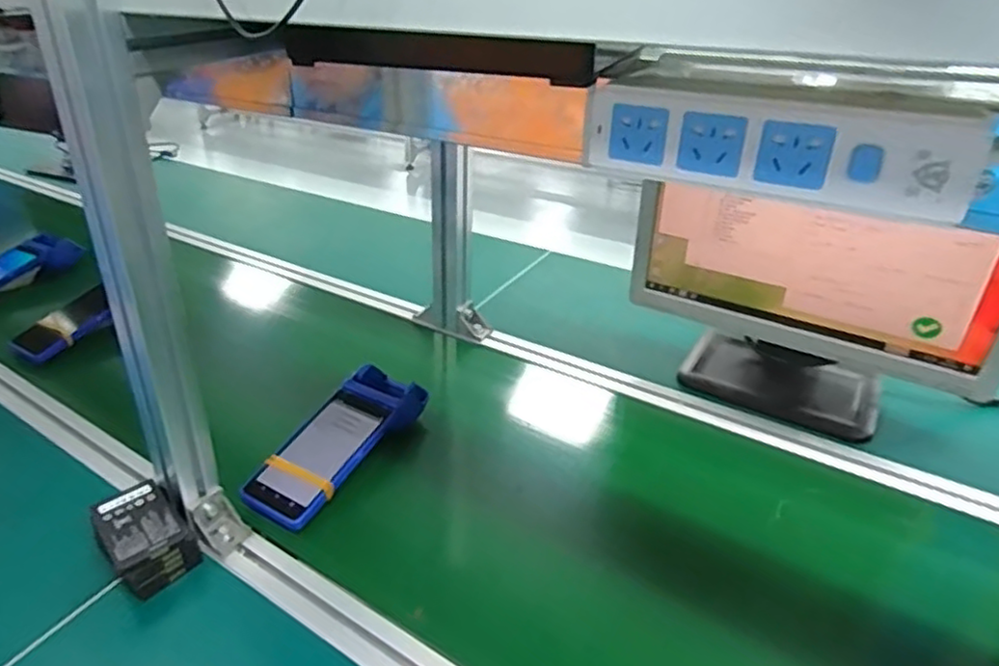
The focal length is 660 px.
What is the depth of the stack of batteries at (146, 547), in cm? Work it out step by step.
Edge pixels: (115, 495), (172, 582)
True span ≈ 9.3 cm
Span in the image = √((172 - 115)² + (582 - 495)²) = 104 px
Distance from the camera = focal length × true span / span in the image = 660 × 9.3 / 104 = 59.0 cm
